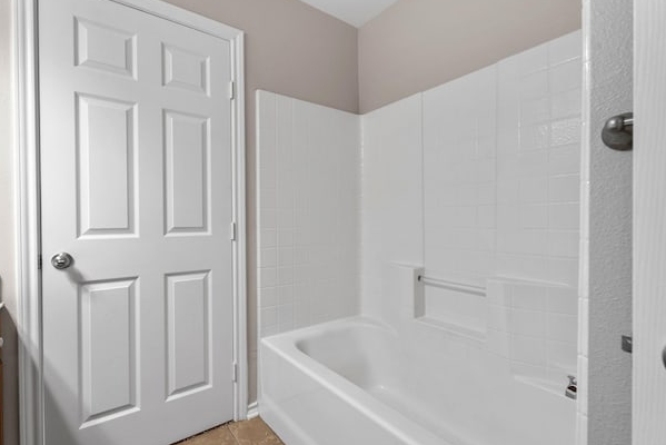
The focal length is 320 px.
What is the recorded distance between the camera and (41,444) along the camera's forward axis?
126 centimetres

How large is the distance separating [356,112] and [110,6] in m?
1.50

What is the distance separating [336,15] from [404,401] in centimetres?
245

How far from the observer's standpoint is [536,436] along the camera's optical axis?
129 centimetres

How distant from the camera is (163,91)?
4.98ft

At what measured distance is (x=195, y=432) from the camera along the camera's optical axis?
1.61m

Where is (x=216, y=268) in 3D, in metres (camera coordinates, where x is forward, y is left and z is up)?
(1.68, 0.62, -0.24)

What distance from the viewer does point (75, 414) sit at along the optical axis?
1324 millimetres

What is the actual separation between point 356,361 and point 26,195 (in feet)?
5.95

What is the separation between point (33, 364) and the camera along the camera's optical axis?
1236mm

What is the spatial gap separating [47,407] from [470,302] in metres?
1.94

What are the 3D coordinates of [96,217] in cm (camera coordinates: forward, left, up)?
(137, 103, 2)

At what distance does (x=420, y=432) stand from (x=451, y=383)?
0.71m

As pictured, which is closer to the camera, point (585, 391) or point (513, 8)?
point (585, 391)

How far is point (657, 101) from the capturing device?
1.15ft

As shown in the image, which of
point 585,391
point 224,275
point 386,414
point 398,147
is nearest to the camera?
point 585,391

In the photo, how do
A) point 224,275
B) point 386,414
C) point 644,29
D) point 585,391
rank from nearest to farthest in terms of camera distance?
1. point 644,29
2. point 585,391
3. point 386,414
4. point 224,275

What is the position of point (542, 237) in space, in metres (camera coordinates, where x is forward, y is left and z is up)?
(1.40, -0.90, -0.06)

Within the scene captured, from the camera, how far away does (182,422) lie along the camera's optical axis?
1.57 meters

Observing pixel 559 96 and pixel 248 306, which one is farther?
pixel 248 306

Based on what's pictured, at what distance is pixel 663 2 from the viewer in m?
0.35

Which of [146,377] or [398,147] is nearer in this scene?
[146,377]

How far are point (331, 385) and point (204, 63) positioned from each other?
165 centimetres
